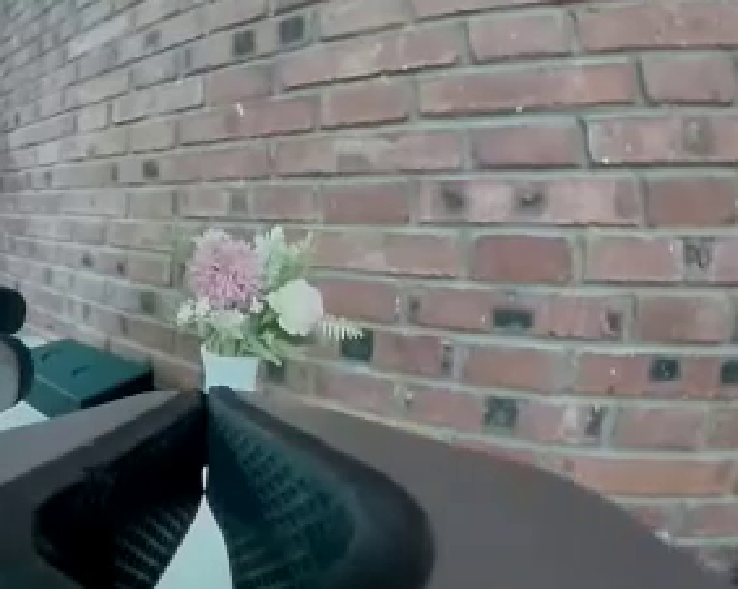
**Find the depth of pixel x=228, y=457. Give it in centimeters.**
10.3 cm

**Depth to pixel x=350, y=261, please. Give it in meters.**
0.519 m

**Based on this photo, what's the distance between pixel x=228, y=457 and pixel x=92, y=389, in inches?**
21.6 in

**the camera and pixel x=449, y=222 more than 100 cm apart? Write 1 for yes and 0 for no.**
0

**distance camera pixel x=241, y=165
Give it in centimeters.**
53.3 cm

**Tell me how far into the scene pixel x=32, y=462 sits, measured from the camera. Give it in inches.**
2.2 in

